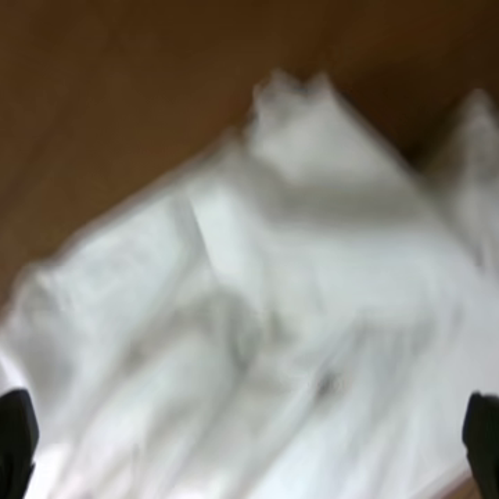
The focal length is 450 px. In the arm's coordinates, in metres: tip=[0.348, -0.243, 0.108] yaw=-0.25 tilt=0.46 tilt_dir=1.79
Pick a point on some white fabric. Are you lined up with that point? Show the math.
White fabric: at (258, 333)
Spot straight below the gripper: (315, 317)
Gap right in the image ≈ -0.028 m
Gap up in the image ≈ -0.009 m
Image right, in the arm's axes = (cos(yaw), sin(yaw)) = (cos(-0.25), sin(-0.25)) = (0.969, -0.247)
Image up, in the arm's axes = (-sin(yaw), cos(yaw)) = (0.247, 0.969)
Move = gap right × image right + gap up × image up = -0.028 × (0.969, -0.247) + (-0.009) × (0.247, 0.969) = (-0.029, -0.002) m
Target = tip + move = (0.348, -0.243) + (-0.029, -0.002) = (0.319, -0.245) m
Length of the move = √((-0.029)² + (-0.002)²) = 0.029 m
Lined up (within 0.02 m)? 0.029 ≥ 0.02, so no
